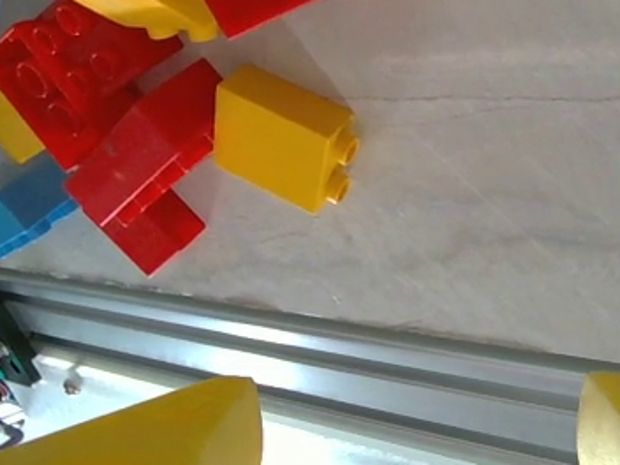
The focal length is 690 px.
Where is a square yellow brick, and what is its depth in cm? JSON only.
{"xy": [282, 138], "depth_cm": 20.1}
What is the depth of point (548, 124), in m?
0.180
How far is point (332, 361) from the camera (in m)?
0.281
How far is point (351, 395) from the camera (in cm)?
28.8
